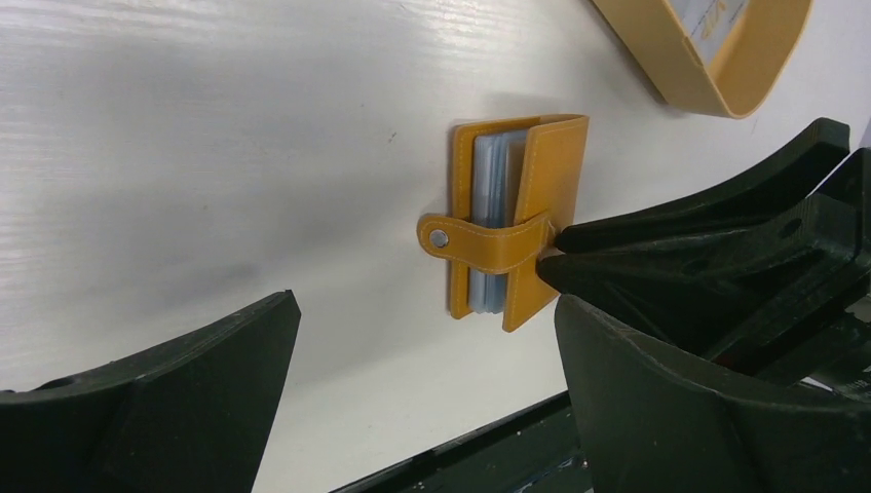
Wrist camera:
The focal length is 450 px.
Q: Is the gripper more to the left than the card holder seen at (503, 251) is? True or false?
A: True.
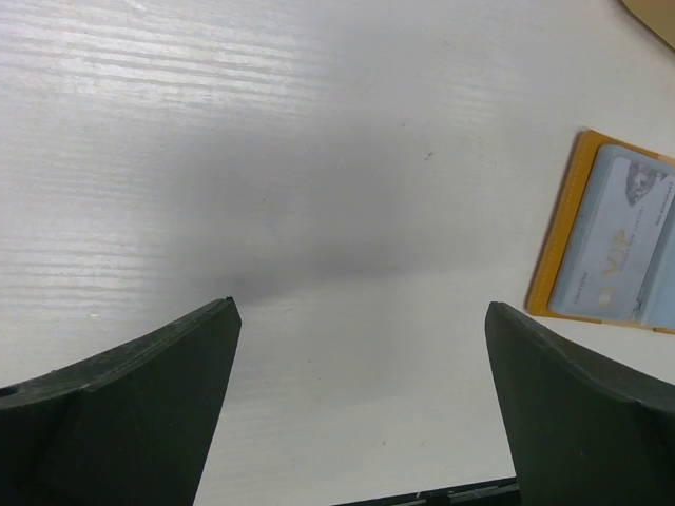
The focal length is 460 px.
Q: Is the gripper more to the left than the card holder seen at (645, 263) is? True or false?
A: True.
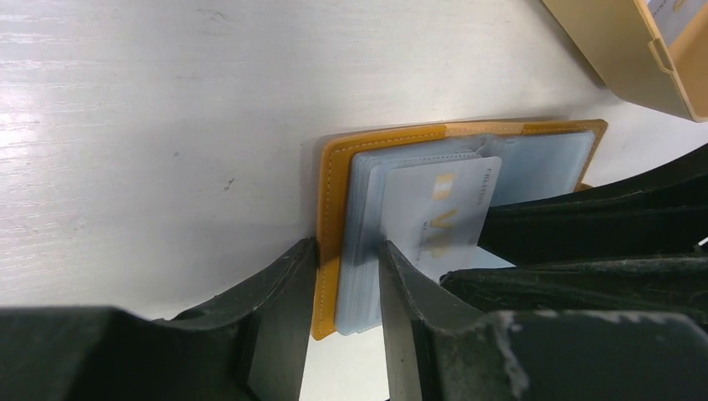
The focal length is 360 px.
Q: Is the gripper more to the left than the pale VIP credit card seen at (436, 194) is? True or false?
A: True.
